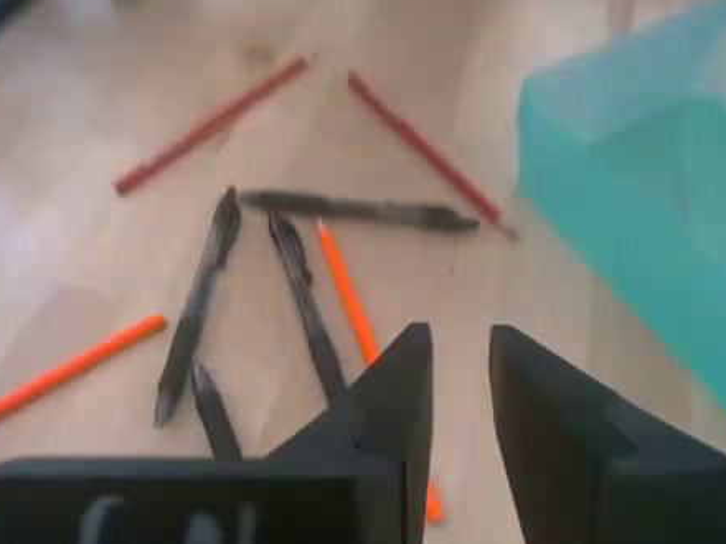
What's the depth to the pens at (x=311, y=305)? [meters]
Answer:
0.279 meters
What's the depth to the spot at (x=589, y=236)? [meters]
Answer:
0.271 meters
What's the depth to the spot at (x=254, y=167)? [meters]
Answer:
0.341 meters
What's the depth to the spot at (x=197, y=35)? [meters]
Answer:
0.426 meters
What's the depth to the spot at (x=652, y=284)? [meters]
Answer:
0.242 meters
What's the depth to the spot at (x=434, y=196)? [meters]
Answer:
0.318 meters
